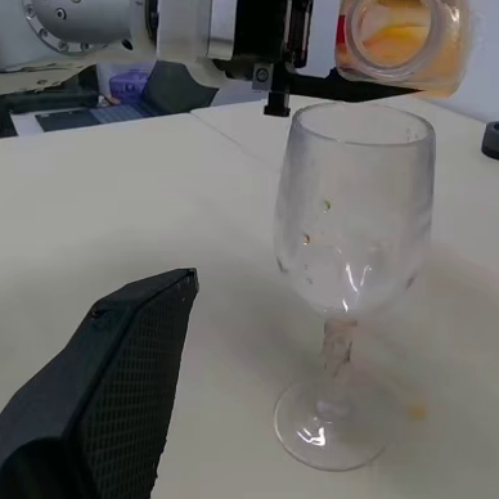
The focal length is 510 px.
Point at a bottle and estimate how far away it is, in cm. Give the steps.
Pixel: (404, 28)
Edges: (338, 19), (470, 44)
Apparent size = √((470 − 338)² + (44 − 19)²) = 134 px
Real size ≈ 5.4 cm
Distance from the camera = focal length × real size / apparent size = 510 × 5.4 / 134 = 20.6 cm
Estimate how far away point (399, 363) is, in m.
0.320
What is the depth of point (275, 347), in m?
0.326
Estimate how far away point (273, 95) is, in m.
0.250
